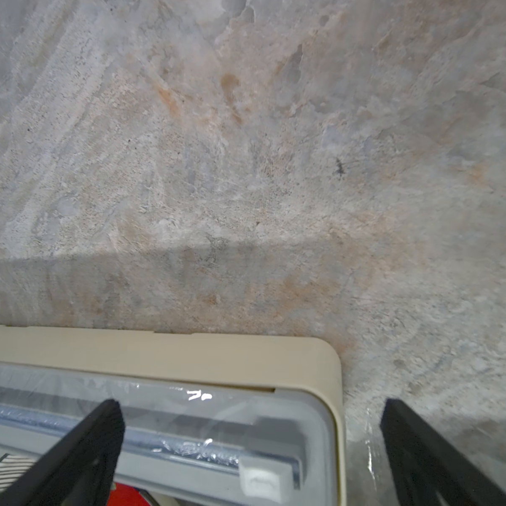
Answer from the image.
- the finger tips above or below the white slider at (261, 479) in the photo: Above.
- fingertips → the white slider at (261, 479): 2.6 cm.
